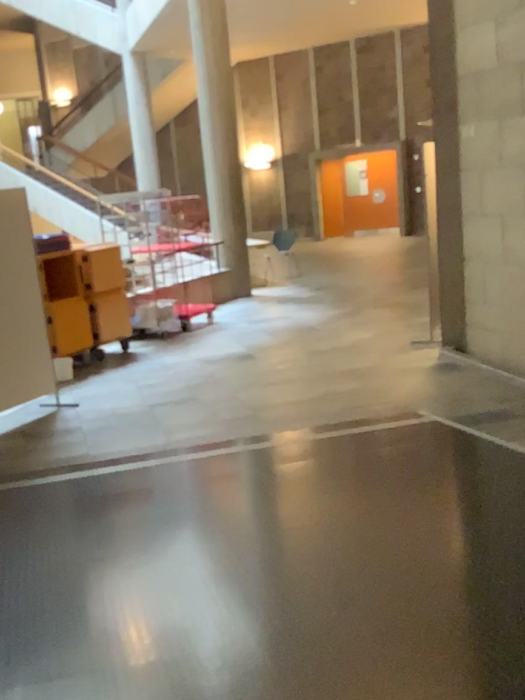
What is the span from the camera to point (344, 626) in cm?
333

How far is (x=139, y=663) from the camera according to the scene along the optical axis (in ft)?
10.5

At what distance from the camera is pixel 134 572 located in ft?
13.5

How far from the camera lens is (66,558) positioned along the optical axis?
437 cm

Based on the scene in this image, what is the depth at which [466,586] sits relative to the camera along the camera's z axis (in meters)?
3.59

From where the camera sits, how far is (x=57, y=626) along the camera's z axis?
3605 millimetres

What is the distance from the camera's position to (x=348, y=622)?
3368 mm

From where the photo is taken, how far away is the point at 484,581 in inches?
141
